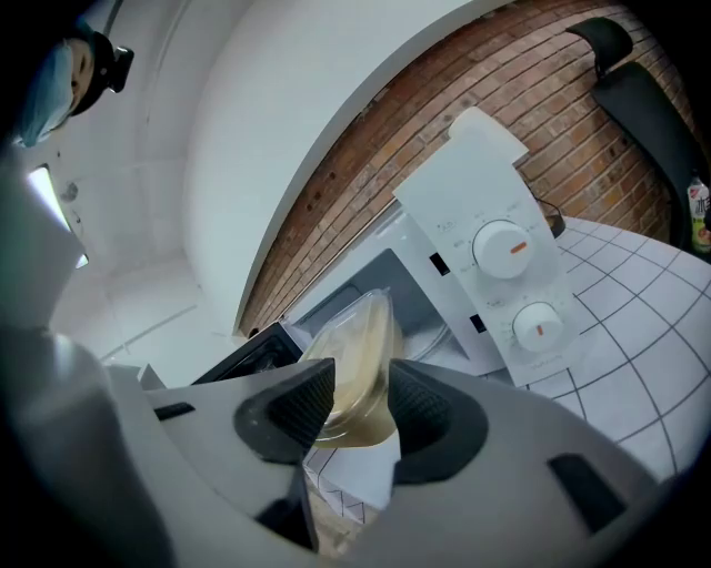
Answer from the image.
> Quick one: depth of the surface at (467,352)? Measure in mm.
175 mm
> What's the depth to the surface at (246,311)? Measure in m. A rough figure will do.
1.73 m
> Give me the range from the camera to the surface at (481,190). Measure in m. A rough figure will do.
0.09 m
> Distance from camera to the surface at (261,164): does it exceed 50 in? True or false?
false
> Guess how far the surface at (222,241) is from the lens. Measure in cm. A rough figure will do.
103 cm
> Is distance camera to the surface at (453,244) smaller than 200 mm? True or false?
true
